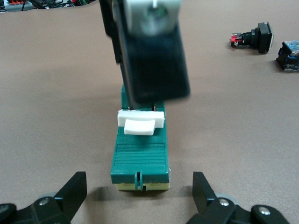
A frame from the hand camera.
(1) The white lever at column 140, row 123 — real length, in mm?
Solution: 37 millimeters
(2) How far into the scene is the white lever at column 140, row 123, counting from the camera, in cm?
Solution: 14.4 centimeters
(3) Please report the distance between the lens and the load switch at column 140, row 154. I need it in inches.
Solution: 5.5 inches
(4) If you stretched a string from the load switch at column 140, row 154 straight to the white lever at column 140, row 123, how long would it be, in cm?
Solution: 2.4 centimeters
